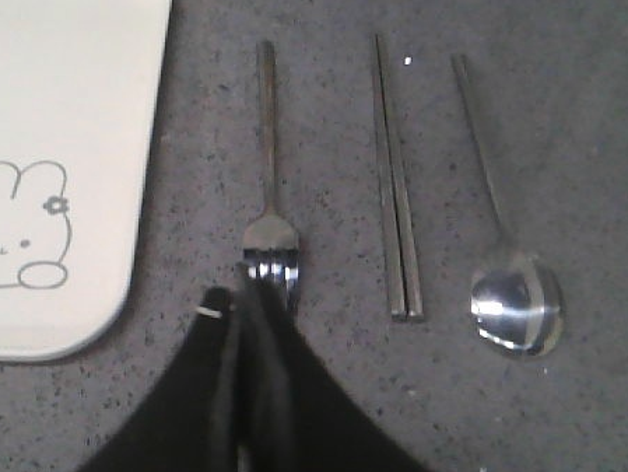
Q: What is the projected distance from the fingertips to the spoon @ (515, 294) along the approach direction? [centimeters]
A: 15.3 centimeters
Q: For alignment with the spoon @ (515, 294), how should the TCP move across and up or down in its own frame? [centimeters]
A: right by 11.5 centimeters and down by 8.8 centimeters
